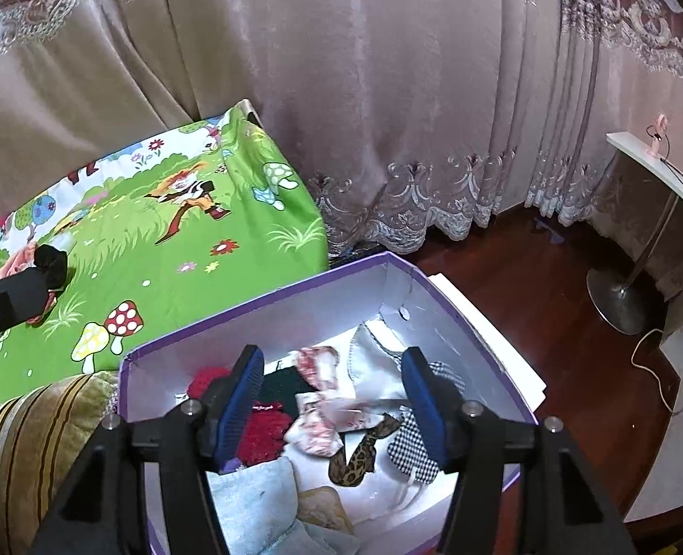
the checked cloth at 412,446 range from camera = 21.1 centimetres.
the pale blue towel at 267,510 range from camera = 18.3 centimetres.
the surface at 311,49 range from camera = 50.0 centimetres.
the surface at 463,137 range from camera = 77.3 centimetres.
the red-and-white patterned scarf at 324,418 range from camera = 24.3 centimetres.
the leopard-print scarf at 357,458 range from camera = 24.2 centimetres.
